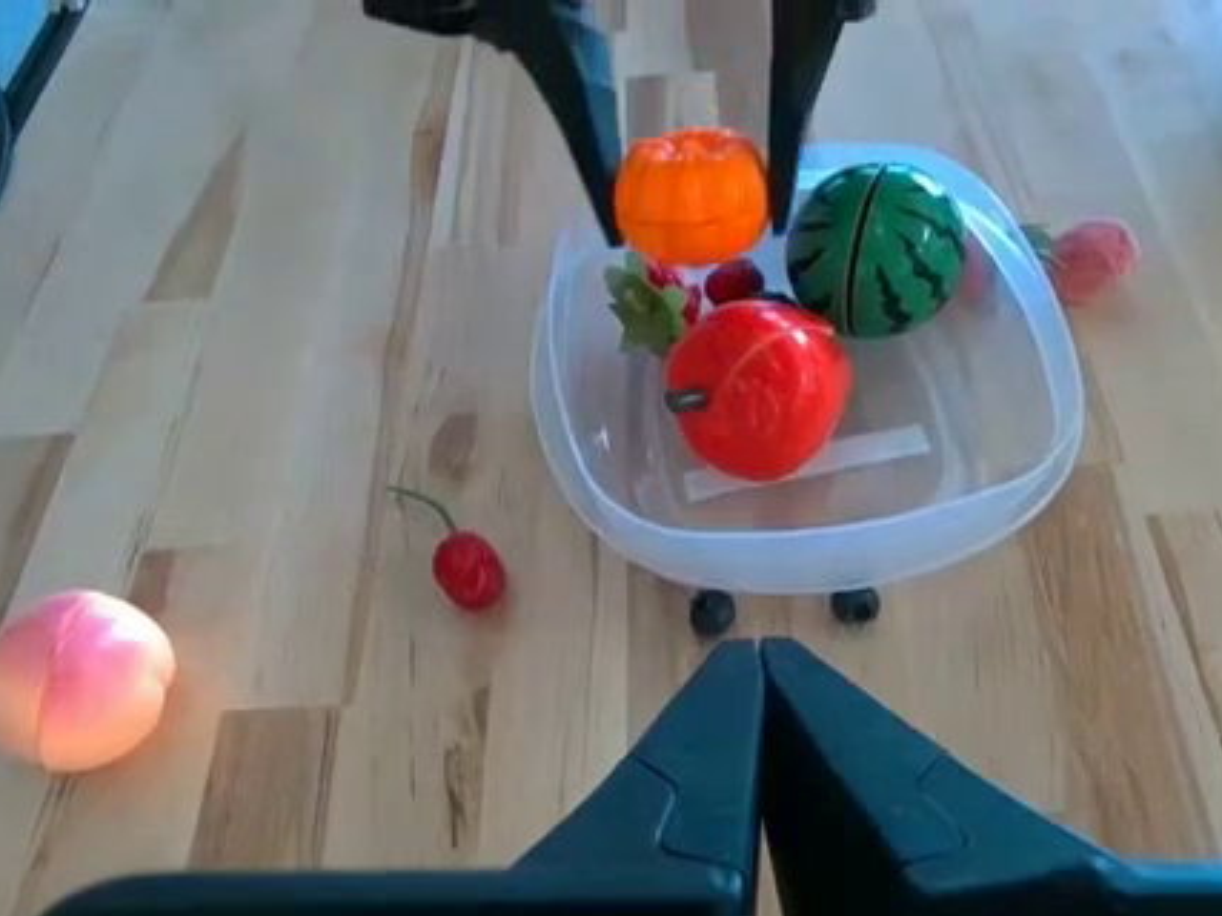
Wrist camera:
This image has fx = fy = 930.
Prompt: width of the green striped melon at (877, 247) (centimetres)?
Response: about 6.3cm

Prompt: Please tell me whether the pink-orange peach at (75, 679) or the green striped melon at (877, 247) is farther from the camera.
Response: the green striped melon

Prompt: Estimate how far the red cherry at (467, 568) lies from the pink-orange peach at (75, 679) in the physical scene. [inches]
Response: about 4.6in

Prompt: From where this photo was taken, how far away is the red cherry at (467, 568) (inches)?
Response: about 12.0in

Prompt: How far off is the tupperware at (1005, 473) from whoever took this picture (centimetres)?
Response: about 32.9cm

